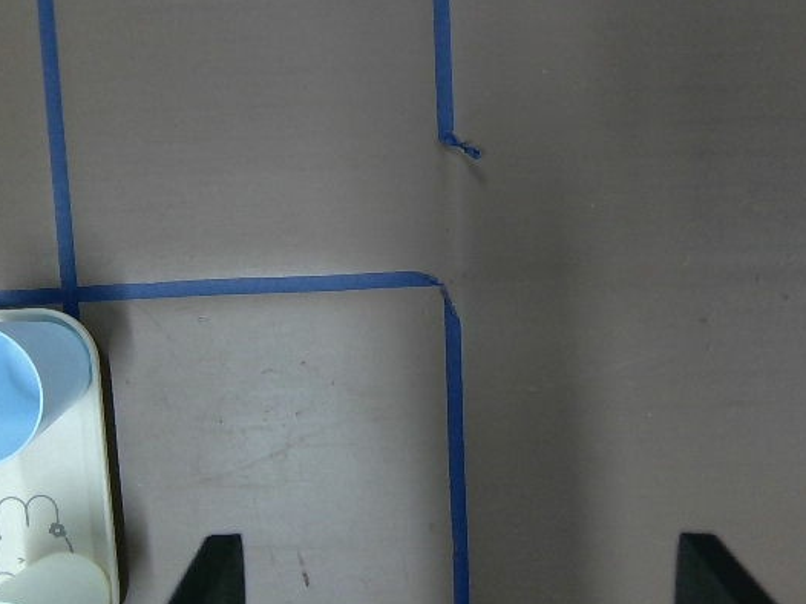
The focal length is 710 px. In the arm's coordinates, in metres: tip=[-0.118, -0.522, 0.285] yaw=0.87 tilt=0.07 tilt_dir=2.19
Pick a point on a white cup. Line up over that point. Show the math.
White cup: at (55, 603)
Going straight down, the gripper lands at: (427, 360)
Offset right in the picture ~ -0.213 m
Offset up in the picture ~ -0.125 m
Picture right, in the arm's axes = (cos(yaw), sin(yaw)) = (cos(0.87), sin(0.87)) = (0.645, 0.764)
Picture up, in the arm's axes = (-sin(yaw), cos(yaw)) = (-0.764, 0.645)
Move = offset right * picture right + offset up * picture up = -0.213 * (0.645, 0.764) + (-0.125) * (-0.764, 0.645) = (-0.042, -0.243) m
Target = tip + move = (-0.118, -0.522) + (-0.042, -0.243) = (-0.160, -0.765) m
Length of the move = sqrt((-0.042)**2 + (-0.243)**2) = 0.247 m
Lined up before the move (within 0.02 m)? 0.247 >= 0.02, so no
